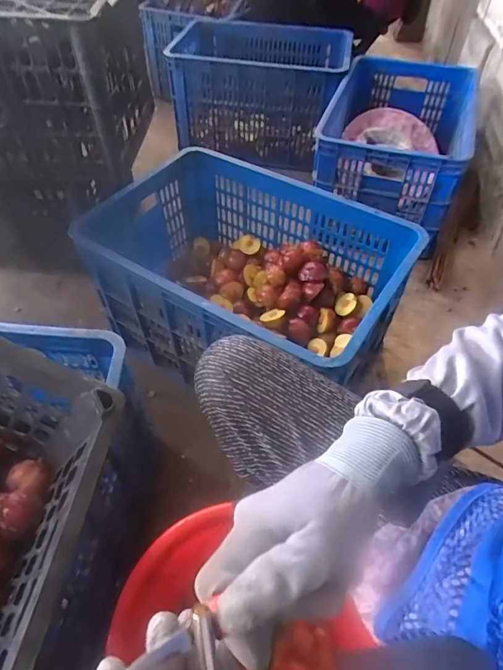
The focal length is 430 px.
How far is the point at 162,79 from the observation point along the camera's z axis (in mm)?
1816

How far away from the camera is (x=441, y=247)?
1176mm

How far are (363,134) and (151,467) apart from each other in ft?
3.608

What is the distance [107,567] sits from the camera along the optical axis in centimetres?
65.7

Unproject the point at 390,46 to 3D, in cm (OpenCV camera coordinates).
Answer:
(65.7, -136.8, 204.5)

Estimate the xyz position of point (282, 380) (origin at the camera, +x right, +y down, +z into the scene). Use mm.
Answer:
(30, 44, 417)

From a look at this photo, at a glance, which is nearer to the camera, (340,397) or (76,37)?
(340,397)

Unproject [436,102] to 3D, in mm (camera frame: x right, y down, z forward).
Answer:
(544, -684, 1269)

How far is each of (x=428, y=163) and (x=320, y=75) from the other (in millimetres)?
483

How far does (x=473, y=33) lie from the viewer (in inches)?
55.56

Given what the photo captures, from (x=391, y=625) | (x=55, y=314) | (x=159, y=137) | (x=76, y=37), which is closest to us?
(x=391, y=625)

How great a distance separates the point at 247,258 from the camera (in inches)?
36.45

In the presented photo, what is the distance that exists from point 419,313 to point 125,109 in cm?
80.0

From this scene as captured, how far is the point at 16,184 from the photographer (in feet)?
3.157

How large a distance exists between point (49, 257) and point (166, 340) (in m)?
0.530

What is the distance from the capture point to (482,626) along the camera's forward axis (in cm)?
29.5

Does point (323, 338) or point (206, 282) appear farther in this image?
point (206, 282)

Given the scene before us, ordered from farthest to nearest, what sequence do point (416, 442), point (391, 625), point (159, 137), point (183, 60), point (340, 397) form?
point (159, 137) → point (183, 60) → point (340, 397) → point (391, 625) → point (416, 442)

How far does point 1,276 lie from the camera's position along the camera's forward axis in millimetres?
1134

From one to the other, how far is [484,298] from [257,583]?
1016 mm

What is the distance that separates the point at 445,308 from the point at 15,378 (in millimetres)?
934

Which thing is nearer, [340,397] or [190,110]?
[340,397]

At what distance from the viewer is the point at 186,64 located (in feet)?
4.282
